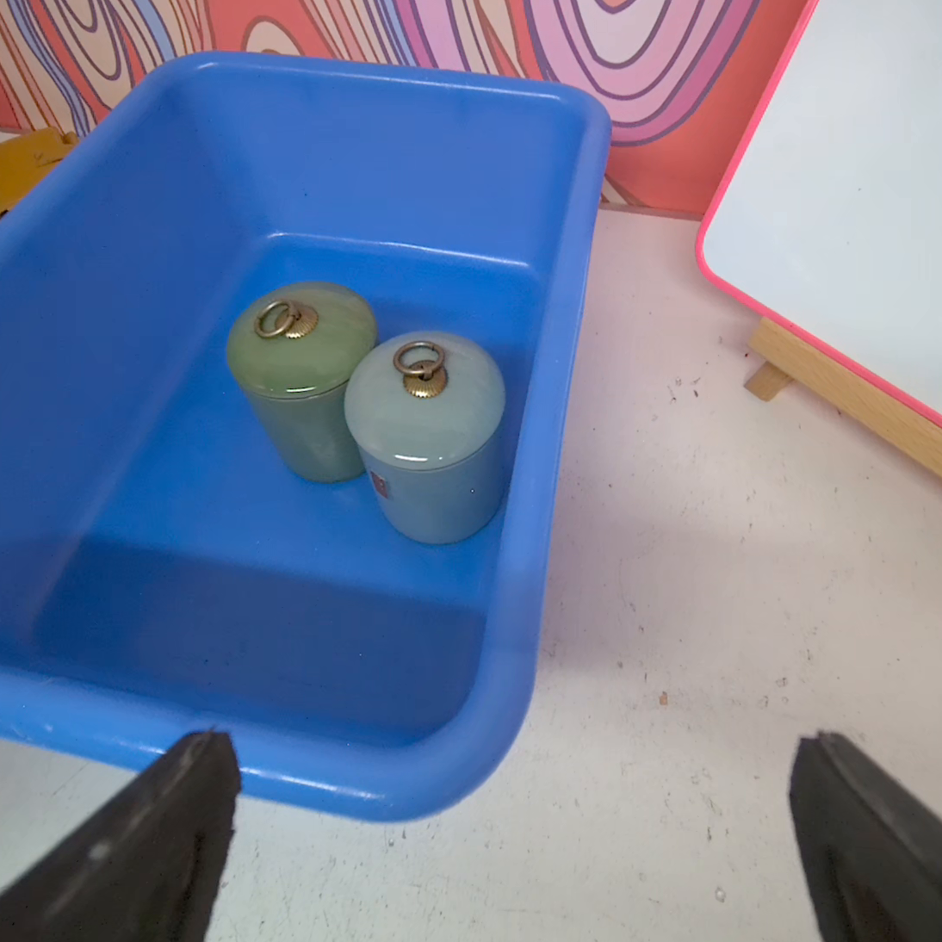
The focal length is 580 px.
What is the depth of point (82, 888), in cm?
6.9
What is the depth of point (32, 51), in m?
0.539
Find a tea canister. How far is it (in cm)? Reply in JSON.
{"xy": [303, 337], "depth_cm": 30.1}
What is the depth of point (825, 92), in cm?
32.4
